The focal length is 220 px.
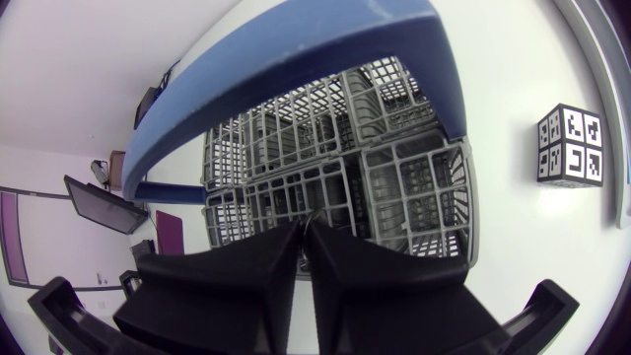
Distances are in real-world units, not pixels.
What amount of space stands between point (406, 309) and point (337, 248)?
3.0cm

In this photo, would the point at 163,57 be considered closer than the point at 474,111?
No

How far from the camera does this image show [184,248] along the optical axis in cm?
48.5

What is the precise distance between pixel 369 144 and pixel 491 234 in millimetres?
169

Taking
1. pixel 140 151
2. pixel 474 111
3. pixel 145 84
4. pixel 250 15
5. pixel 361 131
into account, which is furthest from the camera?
pixel 145 84

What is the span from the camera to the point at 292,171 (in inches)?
5.55

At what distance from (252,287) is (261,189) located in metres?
0.126

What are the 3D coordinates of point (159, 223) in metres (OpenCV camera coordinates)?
(-0.489, 0.190, 0.613)

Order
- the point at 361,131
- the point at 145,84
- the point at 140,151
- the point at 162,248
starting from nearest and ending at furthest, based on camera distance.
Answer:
the point at 140,151
the point at 361,131
the point at 162,248
the point at 145,84

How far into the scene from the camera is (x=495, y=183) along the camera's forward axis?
15.7 centimetres

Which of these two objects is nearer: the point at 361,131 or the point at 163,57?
the point at 361,131

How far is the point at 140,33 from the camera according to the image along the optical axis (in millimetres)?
476

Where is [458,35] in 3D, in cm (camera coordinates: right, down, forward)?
(17.6, -15.0, 18.1)

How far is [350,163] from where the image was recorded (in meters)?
0.127

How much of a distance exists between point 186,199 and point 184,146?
0.403 metres

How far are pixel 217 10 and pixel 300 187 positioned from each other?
629mm

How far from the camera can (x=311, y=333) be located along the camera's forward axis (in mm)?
256

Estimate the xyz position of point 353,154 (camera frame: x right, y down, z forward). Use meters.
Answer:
(0.025, -0.006, 0.119)

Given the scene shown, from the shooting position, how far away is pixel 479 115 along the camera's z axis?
171 millimetres

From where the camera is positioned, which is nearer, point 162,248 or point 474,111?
point 474,111

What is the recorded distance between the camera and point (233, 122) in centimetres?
19.6

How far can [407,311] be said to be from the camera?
35mm

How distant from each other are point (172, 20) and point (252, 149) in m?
0.635
